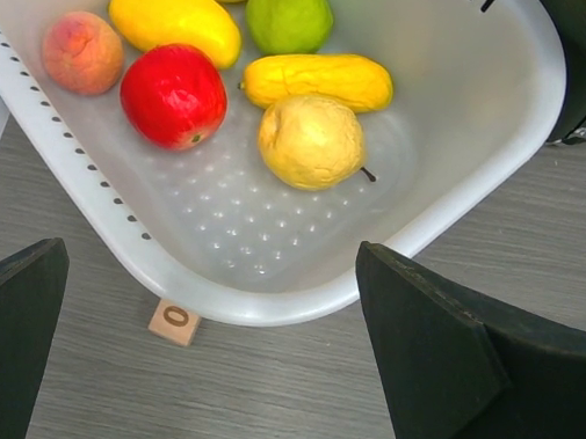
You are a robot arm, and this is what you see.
- Would shifting the yellow fruit at (163, 14) to the left, in the camera's view, reduce its clearance from the green pear?
- No
- Moving the center of a region of interest from the green pear over to the yellow fruit at (163, 14), is the horizontal move to the left or right?
- Left
